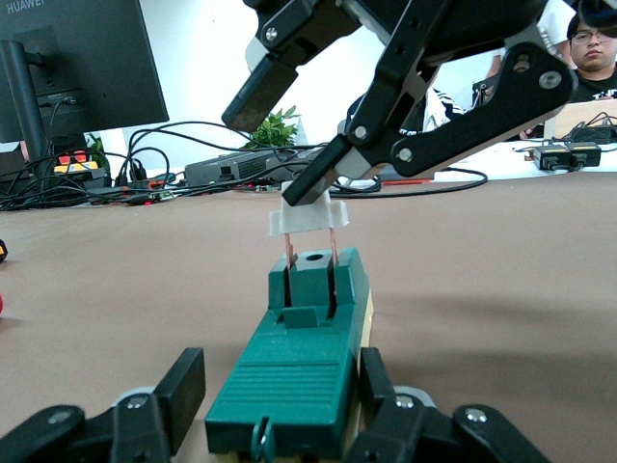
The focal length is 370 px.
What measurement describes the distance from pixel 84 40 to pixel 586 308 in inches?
38.40

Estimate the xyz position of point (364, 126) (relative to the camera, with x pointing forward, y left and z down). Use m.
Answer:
(0.165, -0.024, -0.048)

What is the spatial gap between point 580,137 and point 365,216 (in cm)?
72.9

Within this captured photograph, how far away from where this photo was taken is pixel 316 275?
0.563ft

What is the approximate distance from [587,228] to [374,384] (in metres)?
0.306

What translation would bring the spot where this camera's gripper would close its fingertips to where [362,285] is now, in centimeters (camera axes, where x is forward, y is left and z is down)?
(2.8, -3.7, -3.7)

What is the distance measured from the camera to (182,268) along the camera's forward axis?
33.7 centimetres

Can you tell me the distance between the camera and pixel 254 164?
76.7 cm

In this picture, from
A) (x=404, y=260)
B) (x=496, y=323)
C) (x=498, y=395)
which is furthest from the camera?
(x=404, y=260)

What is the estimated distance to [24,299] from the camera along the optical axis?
1.003 ft

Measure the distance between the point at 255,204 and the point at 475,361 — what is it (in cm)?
44.0

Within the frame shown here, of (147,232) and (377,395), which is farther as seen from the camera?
(147,232)

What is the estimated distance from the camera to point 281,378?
0.128 metres

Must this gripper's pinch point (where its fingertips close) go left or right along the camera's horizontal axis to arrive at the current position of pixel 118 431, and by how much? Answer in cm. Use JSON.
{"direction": "left", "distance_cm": 4.0}

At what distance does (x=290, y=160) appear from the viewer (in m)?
0.692

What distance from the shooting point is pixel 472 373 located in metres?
0.167

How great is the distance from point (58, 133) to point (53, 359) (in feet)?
2.843

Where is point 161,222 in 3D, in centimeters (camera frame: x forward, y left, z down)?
(52.8, 21.2, -1.9)

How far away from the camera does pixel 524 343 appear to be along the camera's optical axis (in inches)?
7.22

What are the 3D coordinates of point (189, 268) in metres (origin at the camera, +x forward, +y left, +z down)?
(0.335, 0.109, 0.029)

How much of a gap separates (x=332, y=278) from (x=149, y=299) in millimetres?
172

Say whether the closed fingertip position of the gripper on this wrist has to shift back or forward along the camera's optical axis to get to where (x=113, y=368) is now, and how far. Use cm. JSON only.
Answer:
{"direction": "forward", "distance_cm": 3.5}

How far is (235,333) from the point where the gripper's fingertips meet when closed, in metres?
0.068

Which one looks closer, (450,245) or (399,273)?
(399,273)

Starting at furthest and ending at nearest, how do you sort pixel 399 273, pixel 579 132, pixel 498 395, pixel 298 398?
1. pixel 579 132
2. pixel 399 273
3. pixel 498 395
4. pixel 298 398

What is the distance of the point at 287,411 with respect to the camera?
0.114m

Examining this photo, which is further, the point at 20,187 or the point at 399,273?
the point at 20,187
